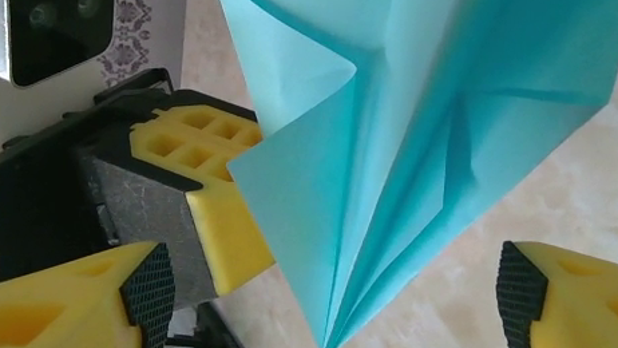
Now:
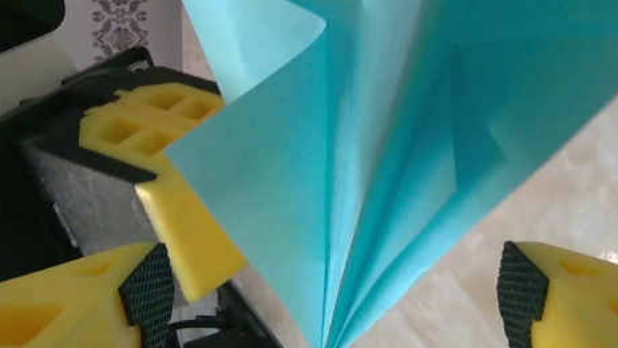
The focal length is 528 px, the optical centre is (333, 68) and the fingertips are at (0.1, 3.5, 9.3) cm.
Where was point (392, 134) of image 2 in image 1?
[401, 161]
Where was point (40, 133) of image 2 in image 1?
[92, 143]
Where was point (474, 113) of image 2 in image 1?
[463, 147]
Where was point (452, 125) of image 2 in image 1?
[446, 156]
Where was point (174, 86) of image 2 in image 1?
[204, 108]
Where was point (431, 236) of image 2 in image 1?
[422, 244]
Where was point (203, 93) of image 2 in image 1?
[231, 115]
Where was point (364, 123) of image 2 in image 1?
[379, 152]
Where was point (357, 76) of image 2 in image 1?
[377, 114]
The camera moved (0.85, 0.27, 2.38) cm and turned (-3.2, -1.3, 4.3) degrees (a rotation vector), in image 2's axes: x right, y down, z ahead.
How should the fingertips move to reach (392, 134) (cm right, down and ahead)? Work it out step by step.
Same point in image 1: (401, 161)
Lens distortion: small
Corrected for the turn = (401, 161) rotated by (3.2, 1.3, -4.3) degrees = (418, 125)
Shift in x = 418 - 392 = 26 px
Pixels from centre = 418 - 333 = 85 px
Depth = (focal length * move right - pixels from centre * move ahead) / shift = (528 * 0.85 - 85 * 2.38) / 26 = (448.8 - 202.3) / 26 = 246.5 / 26 = 9.5 cm
Right of the camera = (x - centre x) * depth / focal length = (392 - 333) * 9.5 / 528 = 1.1 cm
Down from the camera = (y - centre y) * depth / focal length = (134 - 68) * 9.5 / 528 = 1.2 cm
Offset = (right, down, depth) - fingertips = (1.1, 1.2, 9.5) - (0.1, 3.5, 9.3) = (1.0, -2.3, 0.2) cm
Between the fingers? no
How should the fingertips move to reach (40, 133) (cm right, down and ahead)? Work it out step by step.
Same point in image 1: (92, 143)
Lens distortion: small
Corrected for the turn = (92, 143) rotated by (3.2, 1.3, -4.3) degrees = (113, 130)
Shift in x = 113 - 40 = 73 px
Pixels from centre = 113 - 333 = -220 px
Depth = (focal length * move right - pixels from centre * move ahead) / shift = (528 * 0.85 - (-220) * 2.38) / 73 = (448.8 - (-523.6)) / 73 = 972.4 / 73 = 13.3 cm
Right of the camera = (x - centre x) * depth / focal length = (40 - 333) * 13.3 / 528 = -7.4 cm
Down from the camera = (y - centre y) * depth / focal length = (133 - 68) * 13.3 / 528 = 1.6 cm
Offset = (right, down, depth) - fingertips = (-7.4, 1.6, 13.3) - (0.1, 3.5, 9.3) = (-7.5, -1.9, 4.0) cm
Between the fingers? no
